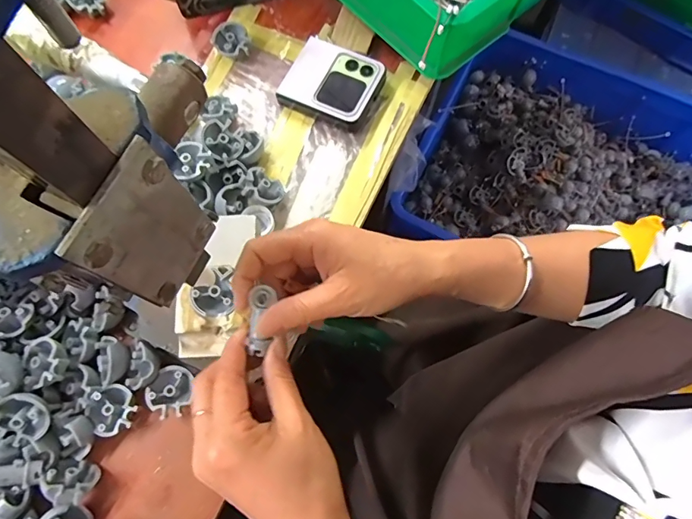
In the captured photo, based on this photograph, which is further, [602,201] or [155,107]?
[602,201]

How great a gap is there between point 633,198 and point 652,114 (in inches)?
8.18

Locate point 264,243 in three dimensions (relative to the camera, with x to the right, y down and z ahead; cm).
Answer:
(-5.1, -1.0, 27.6)

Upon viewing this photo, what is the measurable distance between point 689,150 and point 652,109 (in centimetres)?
13.6

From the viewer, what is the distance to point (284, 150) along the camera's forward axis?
433mm

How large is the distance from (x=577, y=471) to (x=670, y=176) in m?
0.982

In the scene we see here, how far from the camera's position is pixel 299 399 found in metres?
0.265

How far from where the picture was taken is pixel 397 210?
81.1 centimetres

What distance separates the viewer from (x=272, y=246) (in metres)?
0.276

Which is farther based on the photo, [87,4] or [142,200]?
[87,4]

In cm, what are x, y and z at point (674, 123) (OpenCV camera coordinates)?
(70.9, -29.4, 94.9)

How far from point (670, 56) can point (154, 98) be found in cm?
121.0

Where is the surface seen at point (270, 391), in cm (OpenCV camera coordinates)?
(-4.5, 7.9, 26.4)

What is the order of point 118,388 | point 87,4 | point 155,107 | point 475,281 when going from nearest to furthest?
point 155,107
point 475,281
point 118,388
point 87,4

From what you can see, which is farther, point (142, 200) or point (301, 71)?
point (301, 71)

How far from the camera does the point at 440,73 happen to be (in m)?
0.440

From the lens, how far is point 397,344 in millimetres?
434

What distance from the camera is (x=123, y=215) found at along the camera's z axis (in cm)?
17.2

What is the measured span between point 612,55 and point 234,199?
3.620 ft

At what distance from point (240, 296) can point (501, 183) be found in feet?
2.255

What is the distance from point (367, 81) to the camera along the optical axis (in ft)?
1.427

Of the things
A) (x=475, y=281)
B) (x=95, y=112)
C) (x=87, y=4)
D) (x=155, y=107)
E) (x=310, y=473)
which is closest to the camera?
(x=95, y=112)

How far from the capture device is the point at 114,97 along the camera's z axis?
16.9 cm
